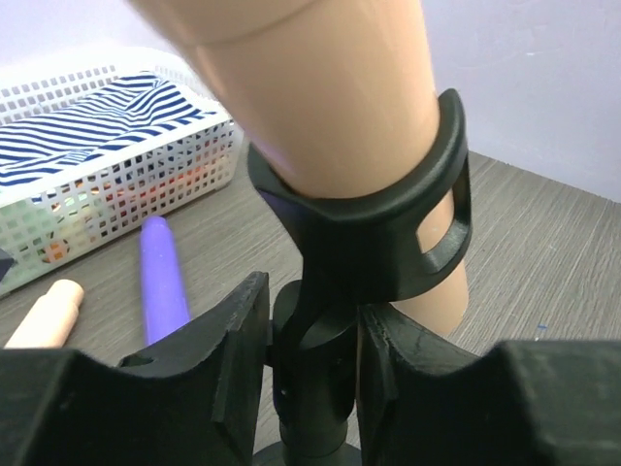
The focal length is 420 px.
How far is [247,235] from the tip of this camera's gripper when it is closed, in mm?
280

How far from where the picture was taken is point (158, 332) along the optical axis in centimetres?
28.2

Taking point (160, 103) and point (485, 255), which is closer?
point (485, 255)

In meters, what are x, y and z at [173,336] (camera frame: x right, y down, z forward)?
(-0.030, 0.022, 0.090)

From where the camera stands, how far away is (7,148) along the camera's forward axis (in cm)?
41.7

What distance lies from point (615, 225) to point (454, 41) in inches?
11.82

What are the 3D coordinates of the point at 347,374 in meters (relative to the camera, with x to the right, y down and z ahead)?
(0.010, 0.039, 0.116)

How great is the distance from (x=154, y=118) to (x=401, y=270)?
46.4cm

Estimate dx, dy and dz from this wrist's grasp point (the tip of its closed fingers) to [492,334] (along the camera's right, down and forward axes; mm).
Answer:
(146, 62, 182)

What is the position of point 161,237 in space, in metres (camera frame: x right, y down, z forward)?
(-0.132, 0.004, 0.372)

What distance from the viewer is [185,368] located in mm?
67

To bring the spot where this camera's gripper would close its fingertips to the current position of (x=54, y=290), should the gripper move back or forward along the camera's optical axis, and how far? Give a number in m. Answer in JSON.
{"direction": "forward", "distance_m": 0.173}

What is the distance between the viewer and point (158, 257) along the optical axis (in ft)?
1.146

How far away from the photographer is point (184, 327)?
0.313 ft

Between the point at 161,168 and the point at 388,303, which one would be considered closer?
the point at 388,303

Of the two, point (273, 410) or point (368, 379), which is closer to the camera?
point (368, 379)

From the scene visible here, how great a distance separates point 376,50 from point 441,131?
2.4 centimetres

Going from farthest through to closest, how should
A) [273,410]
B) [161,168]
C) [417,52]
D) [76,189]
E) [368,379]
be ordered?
[161,168]
[76,189]
[273,410]
[368,379]
[417,52]

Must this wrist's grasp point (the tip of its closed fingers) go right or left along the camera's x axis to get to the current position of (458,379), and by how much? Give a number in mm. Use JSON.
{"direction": "right", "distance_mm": 16}

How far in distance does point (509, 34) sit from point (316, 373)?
539mm

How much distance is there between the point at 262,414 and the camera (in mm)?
277

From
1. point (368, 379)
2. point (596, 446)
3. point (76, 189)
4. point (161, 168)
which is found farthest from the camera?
point (161, 168)

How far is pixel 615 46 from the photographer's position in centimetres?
44.4

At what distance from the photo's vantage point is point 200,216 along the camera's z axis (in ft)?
1.458

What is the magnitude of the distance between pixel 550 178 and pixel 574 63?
0.443 feet

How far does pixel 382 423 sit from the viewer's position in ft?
0.281

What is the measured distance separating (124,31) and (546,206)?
1.880ft
